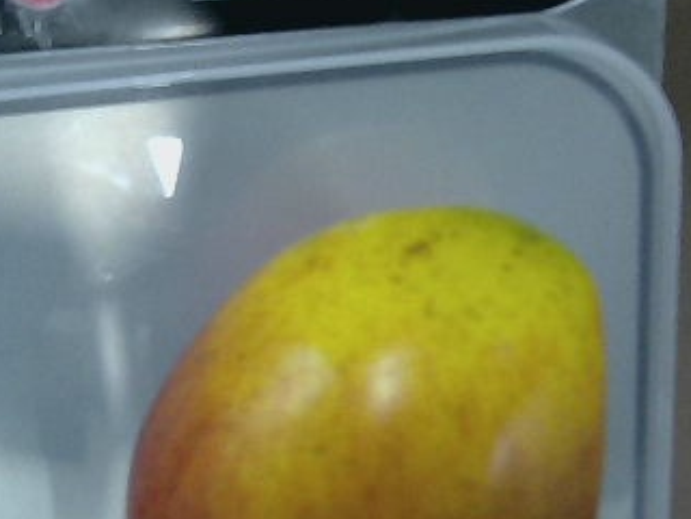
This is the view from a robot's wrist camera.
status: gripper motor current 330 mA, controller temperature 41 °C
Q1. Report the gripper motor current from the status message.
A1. 330 mA

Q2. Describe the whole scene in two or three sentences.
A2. A smooth, rounded fruit that looks like a mango sits in a pale grey plastic container with a raised, rounded rim. The fruit runs off the bottom of the picture, and light reflects from both its skin and the container. Beyond the rim, a dark area is visible at the top.

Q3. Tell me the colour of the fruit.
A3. It is yellow with a greenish top and orange-red tones lower down.

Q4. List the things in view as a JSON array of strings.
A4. ["mango-like fruit", "pale grey plastic container"]

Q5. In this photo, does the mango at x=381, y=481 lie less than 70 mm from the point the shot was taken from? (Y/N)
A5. N.

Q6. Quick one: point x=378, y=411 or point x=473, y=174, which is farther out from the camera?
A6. Point x=473, y=174.

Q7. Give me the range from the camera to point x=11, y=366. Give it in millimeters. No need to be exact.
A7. 181 mm.

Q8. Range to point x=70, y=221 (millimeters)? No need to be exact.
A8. 172 mm.

